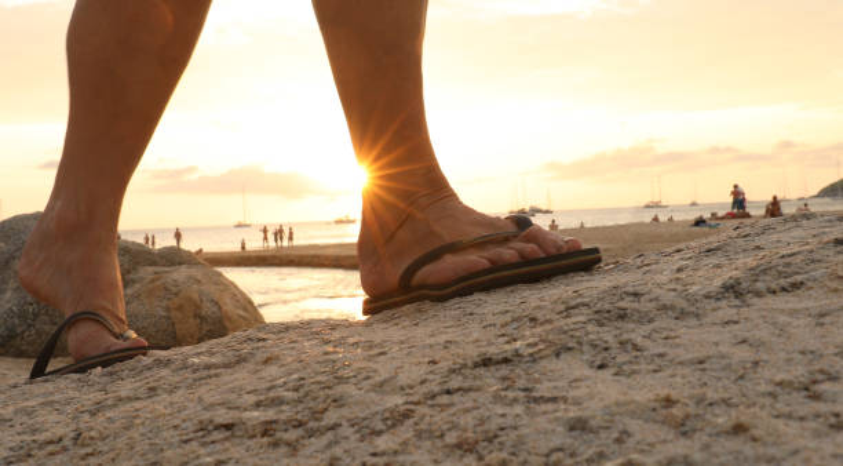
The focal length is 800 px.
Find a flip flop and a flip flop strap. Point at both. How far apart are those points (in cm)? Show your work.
Flip flop: pixel (482, 276), depth ≈ 84.0 cm
Flip flop strap: pixel (459, 247), depth ≈ 87.7 cm
Gap in the image plane ≈ 3.8 cm
Depth gap = 87.7 − 84.0 = 3.7 cm
Straight-line distance = √(gap in the image plane² + depth gap²) = √(3.8² + 3.7²) = 5.3 cm
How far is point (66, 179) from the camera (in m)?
0.910
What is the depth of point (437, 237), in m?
0.891
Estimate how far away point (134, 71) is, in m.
0.886
